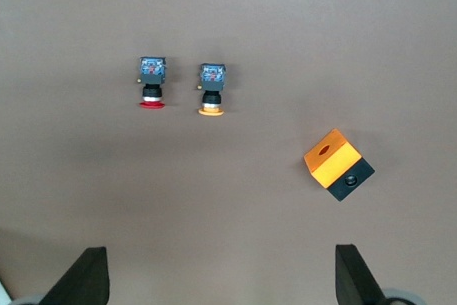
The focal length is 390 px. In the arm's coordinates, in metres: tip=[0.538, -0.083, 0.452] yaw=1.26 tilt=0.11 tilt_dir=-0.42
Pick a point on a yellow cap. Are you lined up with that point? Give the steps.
Yellow cap: pixel (212, 90)
Going straight down, the gripper lands at: (240, 85)
Error right in the picture ≈ -0.042 m
Error up in the picture ≈ -0.003 m
Picture right, in the arm's axes = (cos(yaw), sin(yaw)) = (cos(1.26), sin(1.26)) = (0.306, 0.952)
Picture up, in the arm's axes = (-sin(yaw), cos(yaw)) = (-0.952, 0.306)
Move = error right * picture right + error up * picture up = -0.042 * (0.306, 0.952) + (-0.003) * (-0.952, 0.306) = (-0.010, -0.041) m
Target = tip + move = (0.538, -0.083) + (-0.010, -0.041) = (0.528, -0.124) m
Distance to move = sqrt((-0.010)^2 + (-0.041)^2) = 0.042 m
Lined up (within 0.02 m)? 0.042 >= 0.02, so no
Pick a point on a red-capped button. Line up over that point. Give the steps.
Red-capped button: pixel (151, 82)
Going straight down, the gripper lands at: (240, 85)
Error right in the picture ≈ -0.132 m
Error up in the picture ≈ 0.011 m
Picture right, in the arm's axes = (cos(yaw), sin(yaw)) = (cos(1.26), sin(1.26)) = (0.306, 0.952)
Picture up, in the arm's axes = (-sin(yaw), cos(yaw)) = (-0.952, 0.306)
Move = error right * picture right + error up * picture up = -0.132 * (0.306, 0.952) + 0.011 * (-0.952, 0.306) = (-0.051, -0.122) m
Target = tip + move = (0.538, -0.083) + (-0.051, -0.122) = (0.487, -0.205) m
Distance to move = sqrt((-0.051)^2 + (-0.122)^2) = 0.132 m
Lined up to begin with (within 0.02 m)? 0.132 >= 0.02, so no
